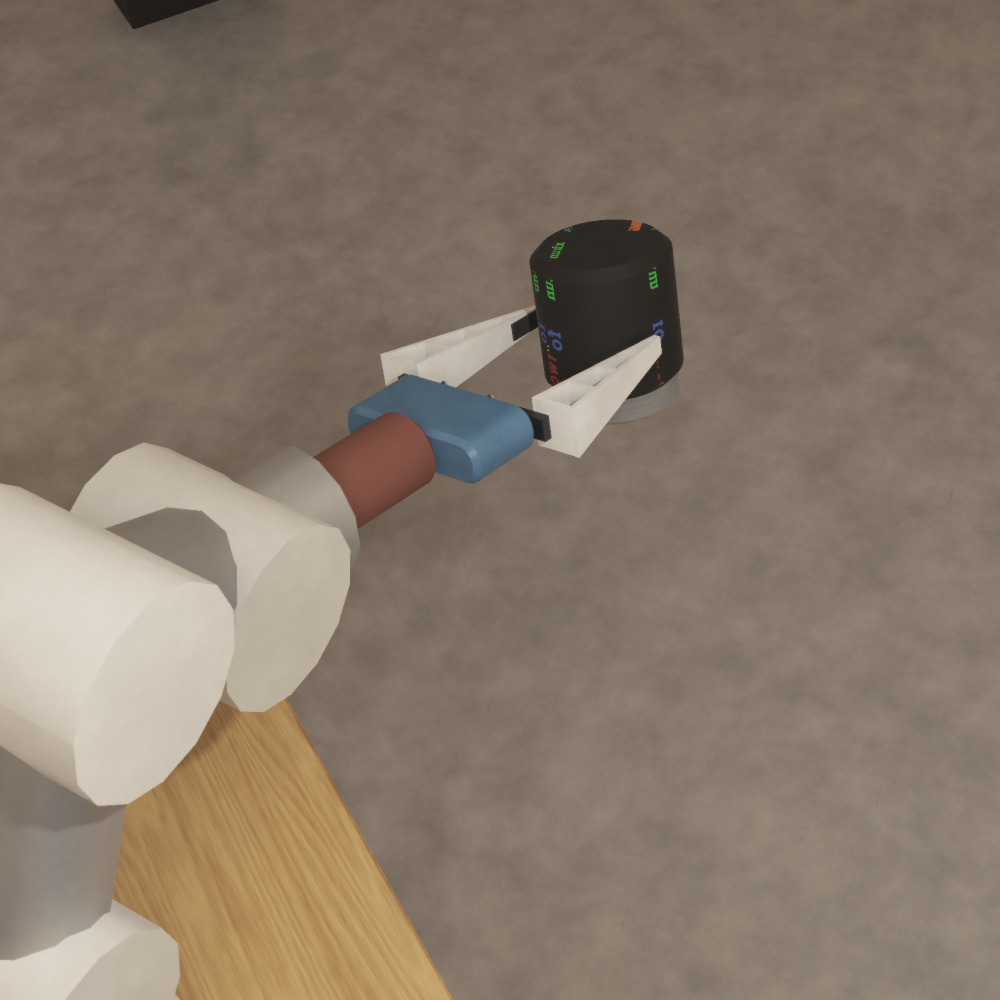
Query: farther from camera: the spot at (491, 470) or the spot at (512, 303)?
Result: The spot at (512, 303)
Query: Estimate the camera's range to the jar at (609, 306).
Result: 115.9 centimetres
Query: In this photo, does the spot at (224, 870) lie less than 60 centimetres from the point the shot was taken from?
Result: No
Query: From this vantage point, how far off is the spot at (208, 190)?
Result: 276.5 centimetres
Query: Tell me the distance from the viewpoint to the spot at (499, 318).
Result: 121.3 centimetres
